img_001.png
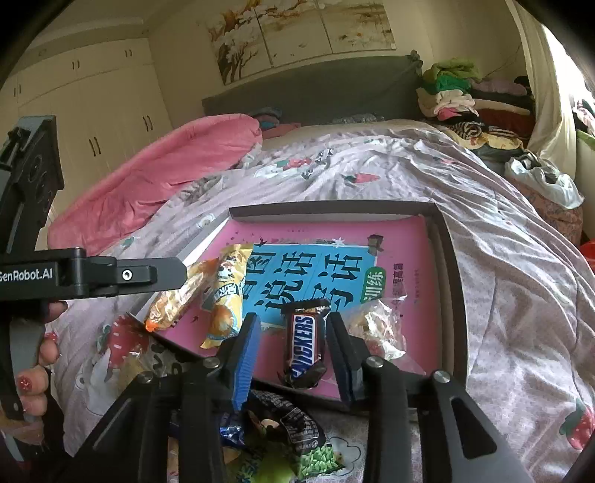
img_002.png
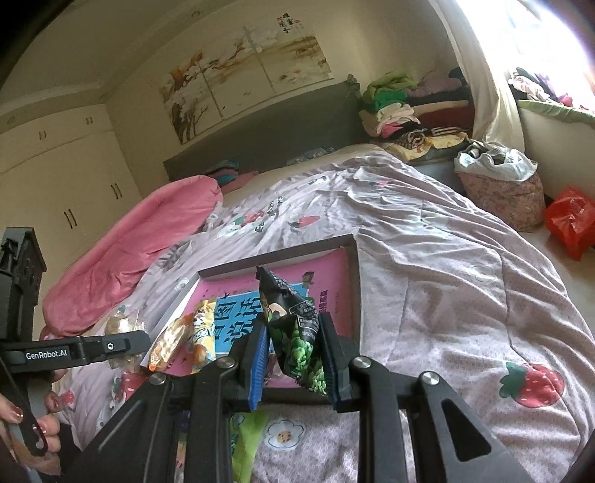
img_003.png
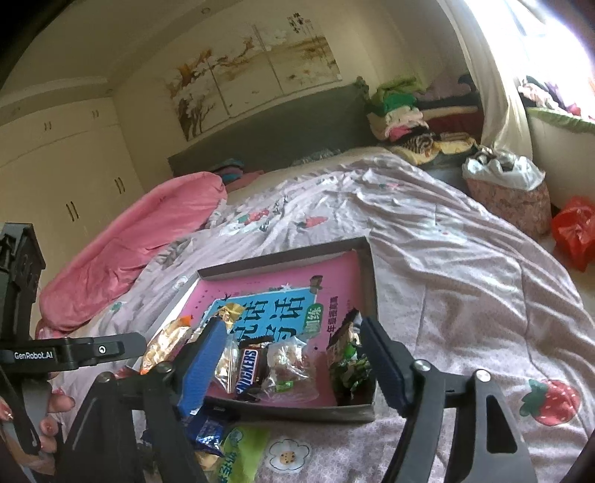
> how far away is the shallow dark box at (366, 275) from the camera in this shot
Approximately 25.9 cm.
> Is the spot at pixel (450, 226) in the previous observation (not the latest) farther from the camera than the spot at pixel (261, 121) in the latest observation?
No.
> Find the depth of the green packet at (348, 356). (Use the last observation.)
Approximately 14.6 cm.
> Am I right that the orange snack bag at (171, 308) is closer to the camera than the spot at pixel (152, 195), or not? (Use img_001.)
Yes.
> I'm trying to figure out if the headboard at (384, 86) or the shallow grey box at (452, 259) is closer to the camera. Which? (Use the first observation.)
The shallow grey box.
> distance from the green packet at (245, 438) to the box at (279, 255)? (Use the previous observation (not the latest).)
Approximately 27.2 cm.
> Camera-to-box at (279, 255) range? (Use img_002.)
Approximately 36.9 cm.
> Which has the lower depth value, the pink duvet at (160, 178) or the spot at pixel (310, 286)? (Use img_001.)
The spot at pixel (310, 286).
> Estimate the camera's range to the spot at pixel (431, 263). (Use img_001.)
Approximately 19.1 cm.
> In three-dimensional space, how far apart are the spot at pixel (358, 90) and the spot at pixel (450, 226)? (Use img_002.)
Approximately 196.0 cm.
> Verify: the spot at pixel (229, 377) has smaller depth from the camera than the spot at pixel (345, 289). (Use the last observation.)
Yes.
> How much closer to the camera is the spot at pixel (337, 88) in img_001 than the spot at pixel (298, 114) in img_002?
24.1 cm.
